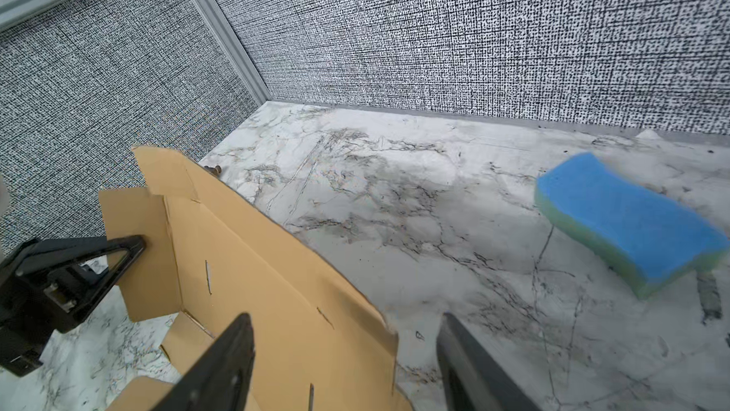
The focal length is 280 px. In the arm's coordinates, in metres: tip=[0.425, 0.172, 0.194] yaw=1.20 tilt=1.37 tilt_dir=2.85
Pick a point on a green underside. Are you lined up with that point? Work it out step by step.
Green underside: at (615, 257)
Going straight down, the gripper lands: below the image
Gap right in the image ≈ 0.166 m
Gap up in the image ≈ 0.084 m
Image right, in the arm's axes = (cos(yaw), sin(yaw)) = (cos(1.20), sin(1.20)) = (0.362, 0.932)
Image up, in the arm's axes = (-sin(yaw), cos(yaw)) = (-0.932, 0.362)
Move = gap right × image right + gap up × image up = 0.166 × (0.362, 0.932) + 0.084 × (-0.932, 0.362) = (-0.018, 0.185) m
Target = tip + move = (0.425, 0.172) + (-0.018, 0.185) = (0.407, 0.357) m
Length of the move = √((-0.018)² + 0.185²) = 0.186 m
Lined up (within 0.02 m)? 0.186 ≥ 0.02, so no
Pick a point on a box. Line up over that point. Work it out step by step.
Box: at (222, 262)
Going straight down, the gripper lands: below the image
Gap right in the image ≈ -0.121 m
Gap up in the image ≈ 0.086 m
Image right, in the arm's axes = (cos(yaw), sin(yaw)) = (cos(1.20), sin(1.20)) = (0.362, 0.932)
Image up, in the arm's axes = (-sin(yaw), cos(yaw)) = (-0.932, 0.362)
Move = gap right × image right + gap up × image up = -0.121 × (0.362, 0.932) + 0.086 × (-0.932, 0.362) = (-0.124, -0.082) m
Target = tip + move = (0.425, 0.172) + (-0.124, -0.082) = (0.301, 0.090) m
Length of the move = √((-0.124)² + (-0.082)²) = 0.149 m
Lined up to begin with (within 0.02 m)? 0.149 ≥ 0.02, so no
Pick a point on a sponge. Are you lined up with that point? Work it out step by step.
Sponge: at (651, 237)
Going straight down, the gripper lands: below the image
Gap right in the image ≈ 0.188 m
Gap up in the image ≈ 0.086 m
Image right, in the arm's axes = (cos(yaw), sin(yaw)) = (cos(1.20), sin(1.20)) = (0.362, 0.932)
Image up, in the arm's axes = (-sin(yaw), cos(yaw)) = (-0.932, 0.362)
Move = gap right × image right + gap up × image up = 0.188 × (0.362, 0.932) + 0.086 × (-0.932, 0.362) = (-0.012, 0.206) m
Target = tip + move = (0.425, 0.172) + (-0.012, 0.206) = (0.413, 0.378) m
Length of the move = √((-0.012)² + 0.206²) = 0.206 m
Lined up (within 0.02 m)? 0.206 ≥ 0.02, so no
